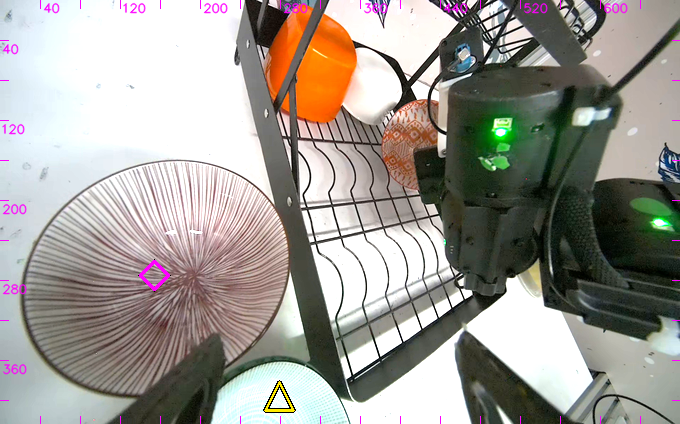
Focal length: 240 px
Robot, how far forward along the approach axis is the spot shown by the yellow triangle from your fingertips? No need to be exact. 4 centimetres.
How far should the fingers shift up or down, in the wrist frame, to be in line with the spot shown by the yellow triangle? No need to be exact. Down: 11 centimetres.
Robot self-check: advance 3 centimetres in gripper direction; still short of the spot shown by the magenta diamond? Yes.
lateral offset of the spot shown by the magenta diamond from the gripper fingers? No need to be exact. Left: 12 centimetres.
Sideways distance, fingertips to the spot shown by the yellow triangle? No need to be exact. Left: 4 centimetres.
